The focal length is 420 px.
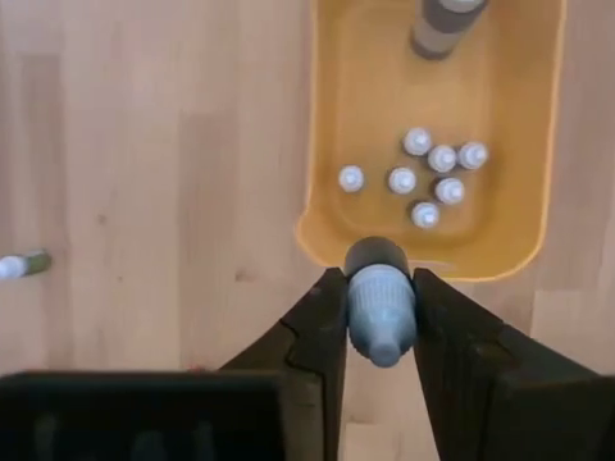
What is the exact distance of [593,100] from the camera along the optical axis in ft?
0.936

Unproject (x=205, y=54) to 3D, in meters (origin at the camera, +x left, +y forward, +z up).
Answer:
(0.077, 0.319, 0.133)

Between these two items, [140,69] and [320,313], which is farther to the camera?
[140,69]

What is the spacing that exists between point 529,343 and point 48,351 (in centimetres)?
40.3

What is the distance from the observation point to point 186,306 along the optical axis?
0.344m

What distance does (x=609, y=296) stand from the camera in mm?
299

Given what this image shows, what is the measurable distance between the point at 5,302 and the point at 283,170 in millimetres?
263

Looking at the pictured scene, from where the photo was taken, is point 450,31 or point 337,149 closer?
point 450,31

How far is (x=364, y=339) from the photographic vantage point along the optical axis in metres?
0.086

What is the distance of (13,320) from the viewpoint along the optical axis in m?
0.366

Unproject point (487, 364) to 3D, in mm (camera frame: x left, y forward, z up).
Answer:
(-27, 61, -20)

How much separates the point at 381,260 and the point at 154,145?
275 millimetres

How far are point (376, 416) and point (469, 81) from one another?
0.888 feet

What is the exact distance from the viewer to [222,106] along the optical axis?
32.1 cm

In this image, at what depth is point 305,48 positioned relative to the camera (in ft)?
1.009

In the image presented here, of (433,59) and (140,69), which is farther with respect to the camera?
(140,69)

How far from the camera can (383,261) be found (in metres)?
0.106

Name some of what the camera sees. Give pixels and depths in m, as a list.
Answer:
- grey-capped food coloring bottle (381, 307): 0.089 m
